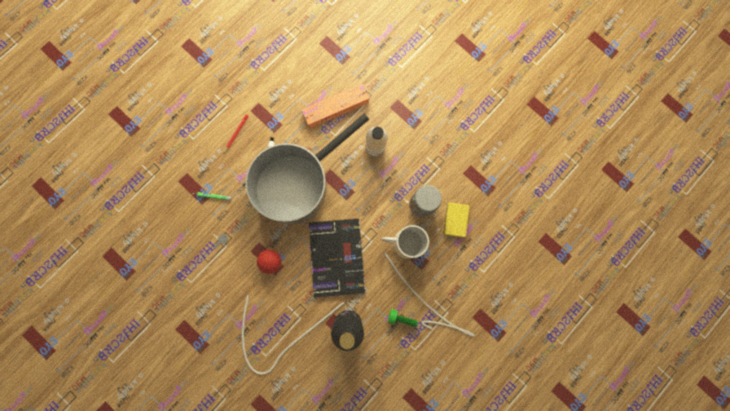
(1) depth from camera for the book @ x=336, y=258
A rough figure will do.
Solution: That's 1.3 m.
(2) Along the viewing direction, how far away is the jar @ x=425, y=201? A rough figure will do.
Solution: 1.2 m from the camera.
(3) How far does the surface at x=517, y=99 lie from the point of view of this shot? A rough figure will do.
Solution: Maybe 1.4 m.
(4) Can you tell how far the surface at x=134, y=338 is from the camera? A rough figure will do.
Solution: That's 1.2 m.
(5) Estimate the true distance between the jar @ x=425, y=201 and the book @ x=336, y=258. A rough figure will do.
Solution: They're about 0.3 m apart.
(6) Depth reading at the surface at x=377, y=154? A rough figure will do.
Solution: It's 1.3 m away.
